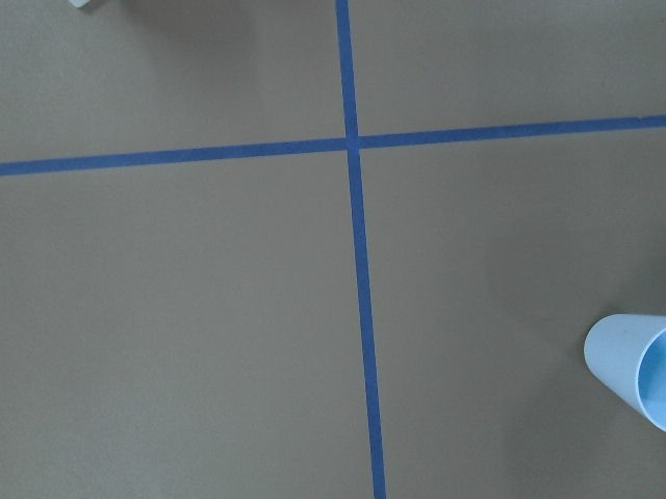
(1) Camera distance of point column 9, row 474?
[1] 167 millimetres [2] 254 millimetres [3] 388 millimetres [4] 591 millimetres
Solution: 3
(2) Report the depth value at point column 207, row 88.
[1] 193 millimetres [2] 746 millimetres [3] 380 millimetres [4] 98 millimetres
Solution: 3
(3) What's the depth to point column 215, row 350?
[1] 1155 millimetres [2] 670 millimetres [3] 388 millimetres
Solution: 3
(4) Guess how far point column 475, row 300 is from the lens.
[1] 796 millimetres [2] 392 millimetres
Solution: 2
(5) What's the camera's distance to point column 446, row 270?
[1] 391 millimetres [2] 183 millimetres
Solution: 1
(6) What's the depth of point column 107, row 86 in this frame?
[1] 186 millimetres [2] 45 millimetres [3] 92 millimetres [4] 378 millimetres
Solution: 4
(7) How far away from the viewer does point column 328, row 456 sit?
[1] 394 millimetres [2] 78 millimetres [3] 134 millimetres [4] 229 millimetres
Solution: 1
